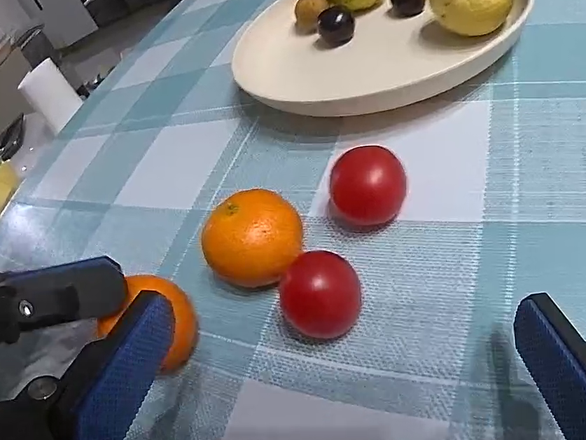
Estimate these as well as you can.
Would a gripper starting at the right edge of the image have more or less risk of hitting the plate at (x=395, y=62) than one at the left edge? more
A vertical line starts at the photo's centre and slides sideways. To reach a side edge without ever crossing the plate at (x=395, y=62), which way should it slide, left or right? left
